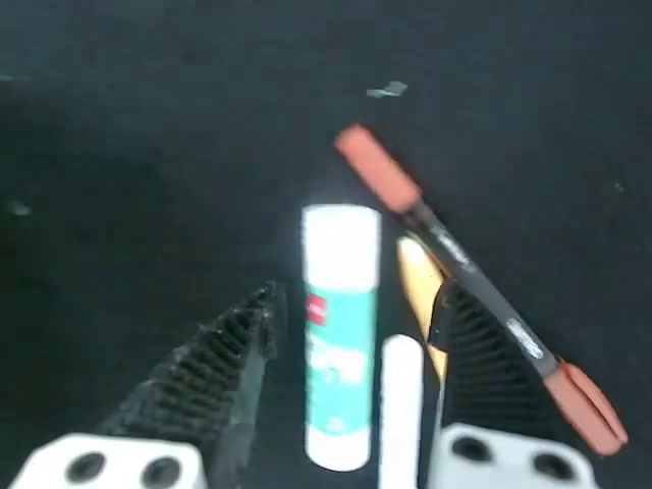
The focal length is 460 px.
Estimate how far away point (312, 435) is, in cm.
15.2
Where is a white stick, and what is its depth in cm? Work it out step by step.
Position in the image: (399, 409)
Edges: (380, 411), (422, 412)
Apparent span = sqrt((422 - 380)^2 + (412 - 411)^2) = 42 px
True span ≈ 1.5 cm
Depth = focal length * true span / apparent span = 460 * 1.5 / 42 = 16.4 cm
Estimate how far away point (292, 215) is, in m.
0.143
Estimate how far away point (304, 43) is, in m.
0.130
